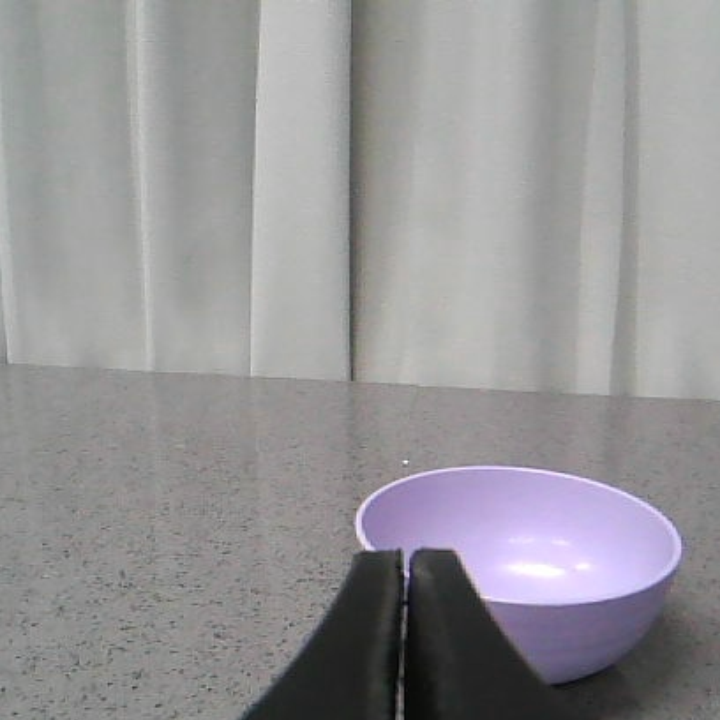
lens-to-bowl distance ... 410 millimeters
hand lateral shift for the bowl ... right: 78 millimeters
